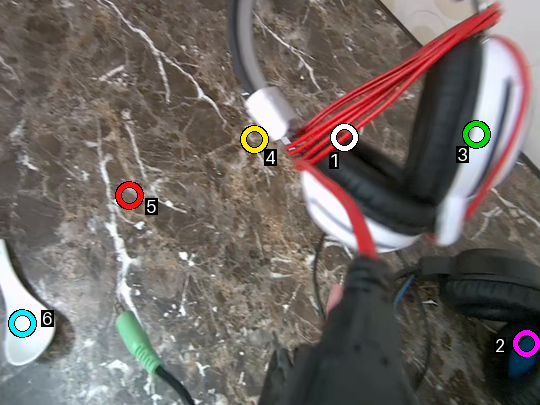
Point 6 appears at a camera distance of 13.6 in.
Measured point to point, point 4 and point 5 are 6.7 in apart.
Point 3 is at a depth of 6.2 in.
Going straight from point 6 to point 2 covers 20.1 in.
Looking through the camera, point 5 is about 15.9 in away.
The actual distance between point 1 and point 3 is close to 2.9 in.
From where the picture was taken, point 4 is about 17.4 in away.
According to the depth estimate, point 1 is 7.9 in from the camera.
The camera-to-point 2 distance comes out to 12.9 in.
